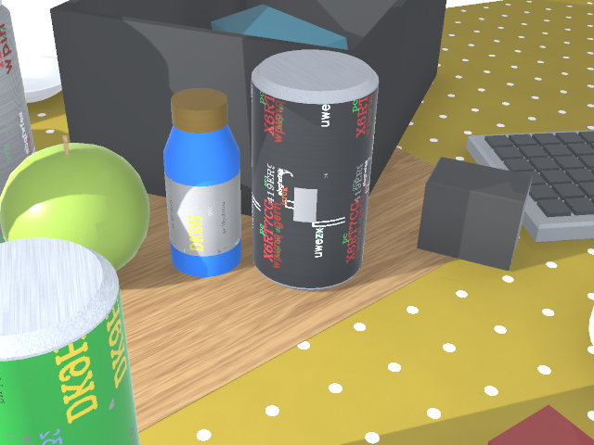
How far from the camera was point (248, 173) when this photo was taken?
0.47 meters

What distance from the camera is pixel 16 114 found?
0.42 metres

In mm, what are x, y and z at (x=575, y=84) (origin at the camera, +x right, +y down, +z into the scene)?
(263, -130, 701)

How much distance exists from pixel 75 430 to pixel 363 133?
22.1 centimetres

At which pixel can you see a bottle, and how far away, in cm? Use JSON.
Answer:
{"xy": [202, 184], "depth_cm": 40.0}

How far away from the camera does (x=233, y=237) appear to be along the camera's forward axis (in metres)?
0.43

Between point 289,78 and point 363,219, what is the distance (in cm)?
9.3

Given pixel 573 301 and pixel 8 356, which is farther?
pixel 573 301

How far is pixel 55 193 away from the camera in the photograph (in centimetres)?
38.1

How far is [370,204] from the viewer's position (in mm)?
507

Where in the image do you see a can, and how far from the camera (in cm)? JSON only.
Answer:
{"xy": [311, 166], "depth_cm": 37.7}

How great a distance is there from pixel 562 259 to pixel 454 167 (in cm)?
8.9

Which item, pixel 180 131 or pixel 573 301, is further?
pixel 573 301

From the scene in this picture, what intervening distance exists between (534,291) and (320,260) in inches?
5.03

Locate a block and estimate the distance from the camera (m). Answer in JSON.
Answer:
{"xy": [473, 212], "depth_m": 0.435}

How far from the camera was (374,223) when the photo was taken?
0.49m

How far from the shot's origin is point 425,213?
44.8 cm

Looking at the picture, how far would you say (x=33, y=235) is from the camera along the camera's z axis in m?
0.38

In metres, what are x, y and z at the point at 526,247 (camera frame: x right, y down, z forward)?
(0.145, 0.016, 0.469)

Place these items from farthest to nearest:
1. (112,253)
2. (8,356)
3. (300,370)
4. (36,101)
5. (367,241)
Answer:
(36,101)
(367,241)
(112,253)
(300,370)
(8,356)
